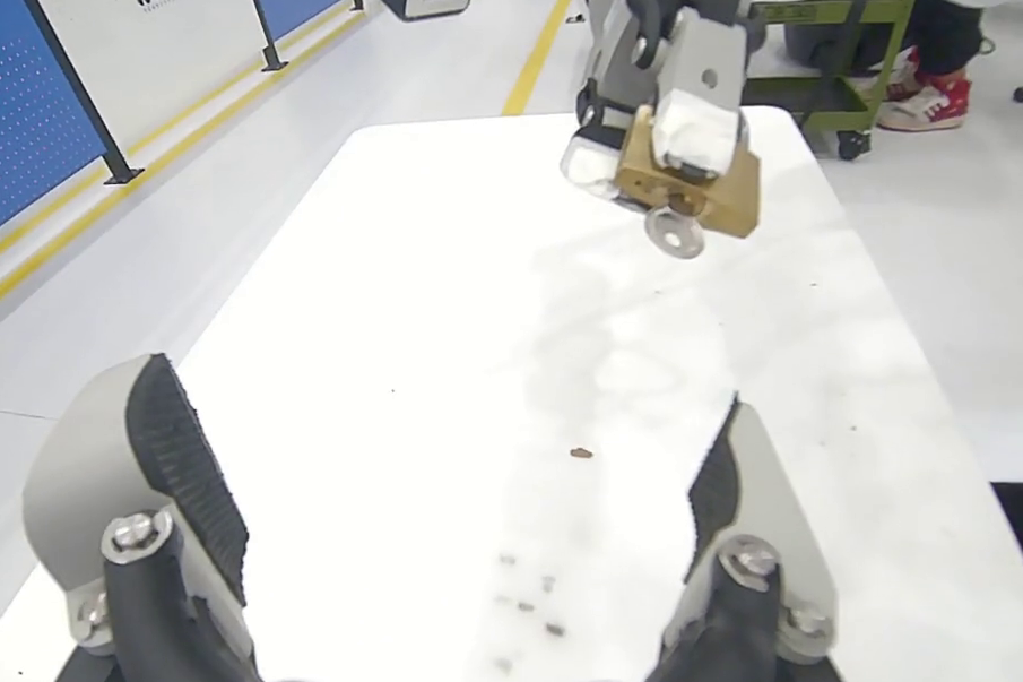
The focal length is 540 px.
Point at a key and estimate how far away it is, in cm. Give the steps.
Location: (674, 234)
Opposite edges: (645, 218), (703, 249)
Apparent span = √((703 - 645)² + (249 - 218)²) = 66 px
Physical span ≈ 1.9 cm
Depth = focal length · physical span / apparent span = 540 · 1.9 / 66 = 15.5 cm
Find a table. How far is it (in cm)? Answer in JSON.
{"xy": [413, 248], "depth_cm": 55.6}
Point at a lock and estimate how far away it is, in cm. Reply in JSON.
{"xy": [735, 197], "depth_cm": 15.9}
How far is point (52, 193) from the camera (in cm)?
211.1
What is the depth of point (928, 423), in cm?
33.9
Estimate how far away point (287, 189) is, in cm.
213.4
